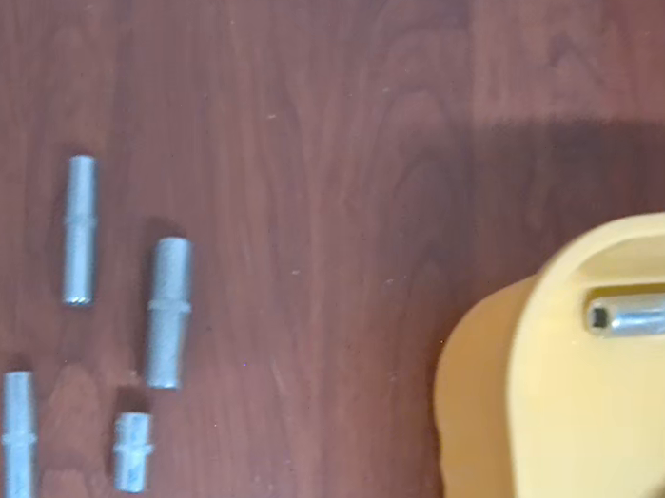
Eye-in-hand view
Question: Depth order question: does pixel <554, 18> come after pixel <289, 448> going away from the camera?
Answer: Yes

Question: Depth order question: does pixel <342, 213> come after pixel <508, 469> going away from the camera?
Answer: Yes

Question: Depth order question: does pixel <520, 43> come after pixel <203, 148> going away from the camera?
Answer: Yes

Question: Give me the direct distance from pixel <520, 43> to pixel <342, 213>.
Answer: Around 103 millimeters

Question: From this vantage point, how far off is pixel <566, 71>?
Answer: Around 298 millimeters

